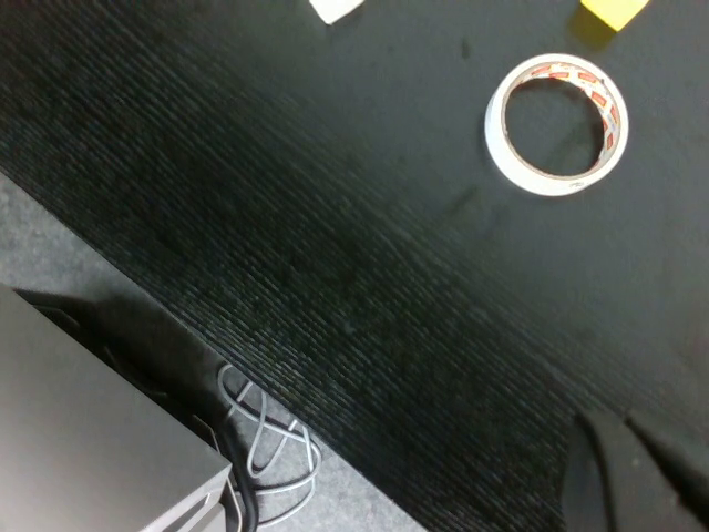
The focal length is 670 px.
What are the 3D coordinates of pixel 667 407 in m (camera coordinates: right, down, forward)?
(0.215, 0.090, 0.453)

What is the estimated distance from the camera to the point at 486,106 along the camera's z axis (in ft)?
1.534

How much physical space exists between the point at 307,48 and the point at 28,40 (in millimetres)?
180

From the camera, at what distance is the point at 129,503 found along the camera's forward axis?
0.779 metres

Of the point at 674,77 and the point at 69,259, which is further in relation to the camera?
the point at 69,259

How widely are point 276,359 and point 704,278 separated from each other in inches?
11.87

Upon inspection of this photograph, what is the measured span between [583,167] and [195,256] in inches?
10.74

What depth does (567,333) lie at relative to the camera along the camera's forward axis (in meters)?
0.450

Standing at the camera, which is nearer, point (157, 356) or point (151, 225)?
point (151, 225)

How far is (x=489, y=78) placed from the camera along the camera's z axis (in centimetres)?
47.1

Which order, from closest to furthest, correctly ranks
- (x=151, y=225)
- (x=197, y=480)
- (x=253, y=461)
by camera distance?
(x=151, y=225)
(x=197, y=480)
(x=253, y=461)

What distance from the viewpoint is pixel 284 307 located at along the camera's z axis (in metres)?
0.428

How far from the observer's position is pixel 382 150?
17.83 inches

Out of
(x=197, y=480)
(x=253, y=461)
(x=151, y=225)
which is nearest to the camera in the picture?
(x=151, y=225)

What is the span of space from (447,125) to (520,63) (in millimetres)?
72

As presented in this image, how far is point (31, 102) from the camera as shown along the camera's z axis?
0.428 meters

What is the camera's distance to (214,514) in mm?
1019

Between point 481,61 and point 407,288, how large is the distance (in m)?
0.171

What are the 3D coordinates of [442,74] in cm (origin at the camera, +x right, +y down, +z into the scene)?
(6.7, -13.8, 46.7)

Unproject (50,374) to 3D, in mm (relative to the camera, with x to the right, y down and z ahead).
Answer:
(-415, 141, 949)

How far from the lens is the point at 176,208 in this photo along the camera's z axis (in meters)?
0.428

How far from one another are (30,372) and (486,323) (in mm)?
714

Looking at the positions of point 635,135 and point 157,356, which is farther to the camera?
point 157,356
